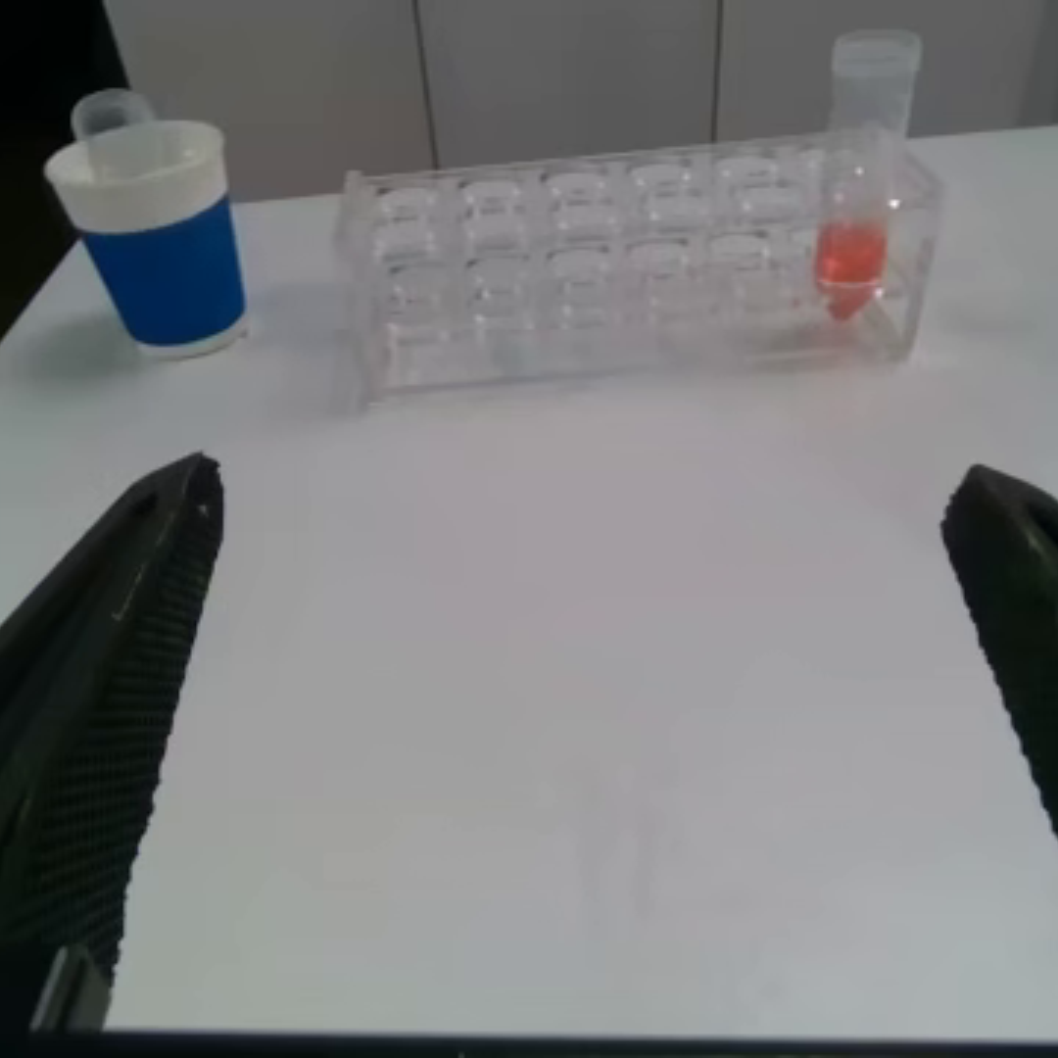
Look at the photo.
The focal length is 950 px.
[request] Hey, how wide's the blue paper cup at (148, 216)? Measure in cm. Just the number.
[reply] 6
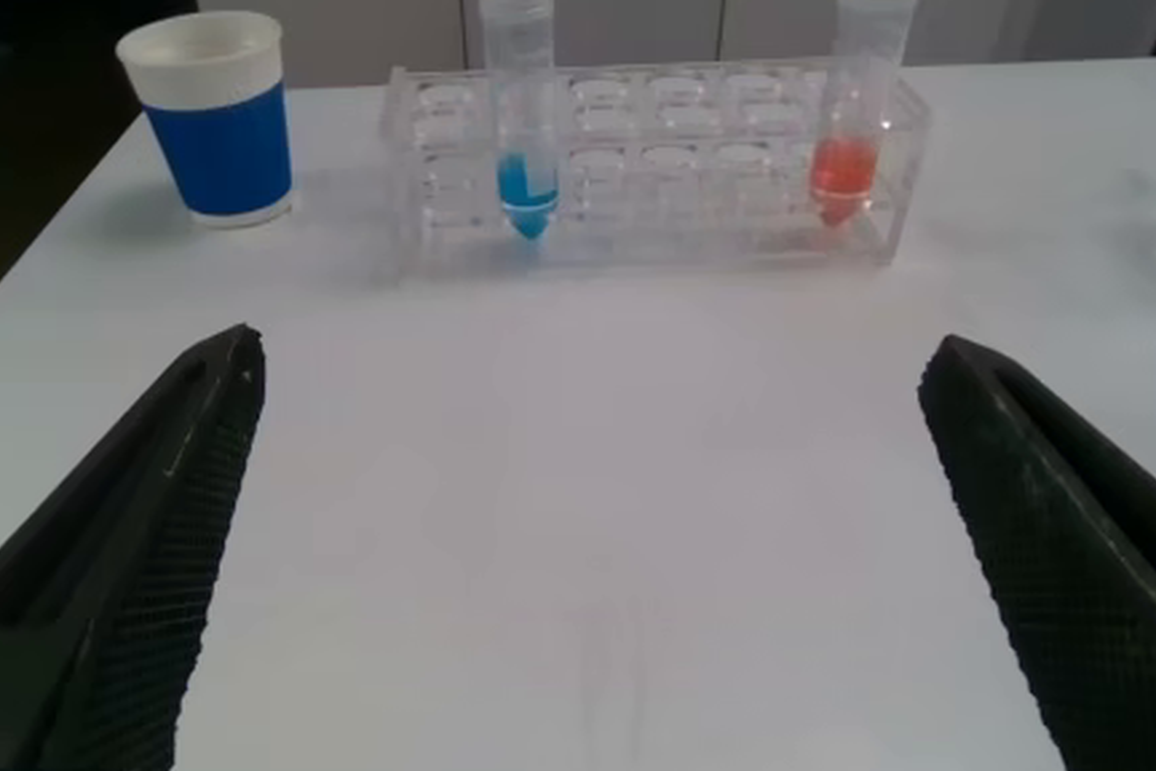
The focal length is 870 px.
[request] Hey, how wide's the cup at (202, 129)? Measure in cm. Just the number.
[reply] 6
